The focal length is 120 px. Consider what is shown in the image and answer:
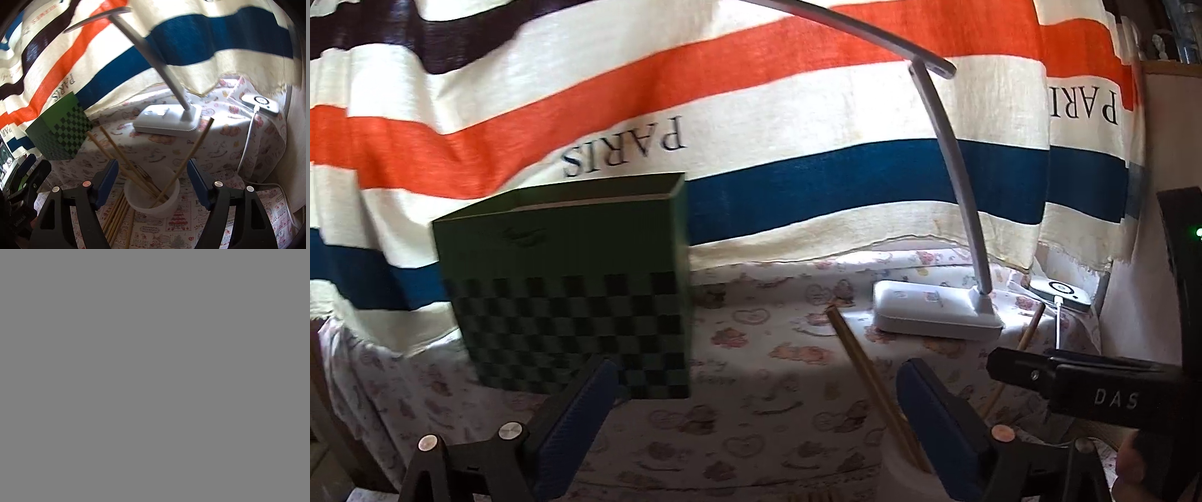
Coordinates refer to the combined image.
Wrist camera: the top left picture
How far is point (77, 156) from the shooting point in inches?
10.12

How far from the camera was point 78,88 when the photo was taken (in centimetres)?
28.7

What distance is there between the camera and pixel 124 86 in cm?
26.8

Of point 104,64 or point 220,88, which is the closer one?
point 104,64

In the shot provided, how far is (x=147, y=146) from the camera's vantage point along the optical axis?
8.53 inches

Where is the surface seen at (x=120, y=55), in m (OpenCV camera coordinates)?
(-0.071, -0.161, 0.217)

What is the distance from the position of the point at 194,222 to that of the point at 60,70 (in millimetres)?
538

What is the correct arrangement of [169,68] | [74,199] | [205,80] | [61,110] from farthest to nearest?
1. [61,110]
2. [169,68]
3. [205,80]
4. [74,199]

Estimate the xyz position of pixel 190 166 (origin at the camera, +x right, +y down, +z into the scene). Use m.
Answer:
(0.034, 0.035, 0.101)

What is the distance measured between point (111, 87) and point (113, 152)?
0.160 metres

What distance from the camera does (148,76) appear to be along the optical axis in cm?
24.4

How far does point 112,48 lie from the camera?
8.06 inches

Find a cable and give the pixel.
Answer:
[250,129]

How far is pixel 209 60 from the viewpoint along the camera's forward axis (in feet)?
0.394

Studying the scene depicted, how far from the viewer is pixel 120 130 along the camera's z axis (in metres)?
0.272

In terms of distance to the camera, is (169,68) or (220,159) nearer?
(169,68)

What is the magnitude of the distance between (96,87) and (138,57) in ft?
0.459

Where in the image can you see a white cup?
[153,199]

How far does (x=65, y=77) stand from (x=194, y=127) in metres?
0.393
